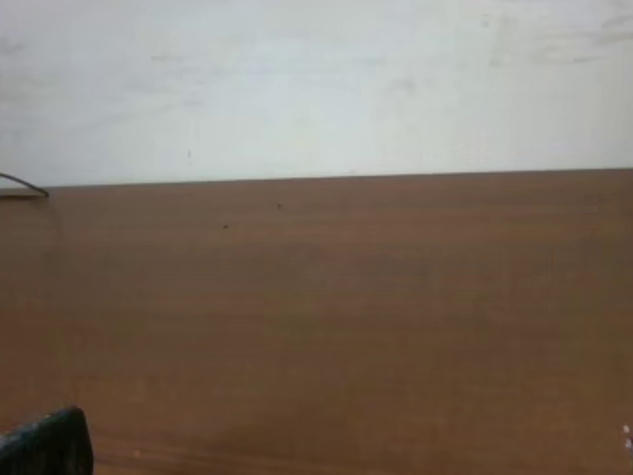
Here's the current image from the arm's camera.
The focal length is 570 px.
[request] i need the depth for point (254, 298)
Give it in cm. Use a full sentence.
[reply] The distance from the camera to point (254, 298) is 45.5 centimeters.
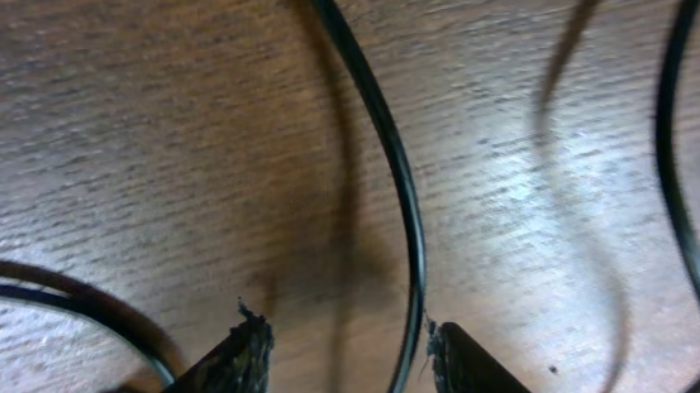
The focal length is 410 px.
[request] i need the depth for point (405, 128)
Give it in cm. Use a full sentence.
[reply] The distance from the camera to point (405, 128) is 8.8 centimeters.
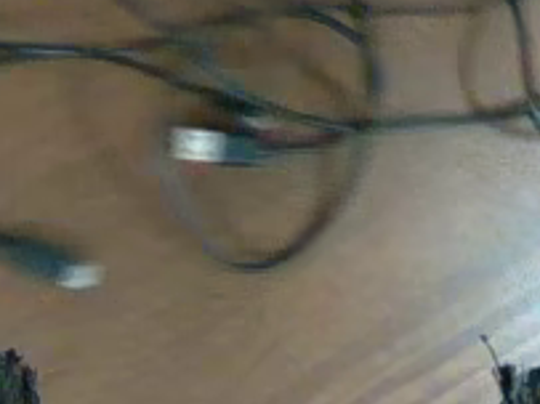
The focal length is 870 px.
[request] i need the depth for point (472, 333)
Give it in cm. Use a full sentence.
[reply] The distance from the camera to point (472, 333) is 36.7 centimeters.
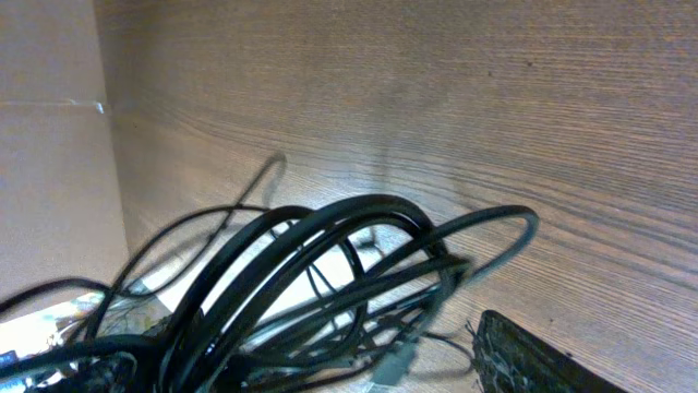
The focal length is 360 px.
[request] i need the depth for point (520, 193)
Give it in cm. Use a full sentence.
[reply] The distance from the camera to point (520, 193) is 22.5 centimeters.
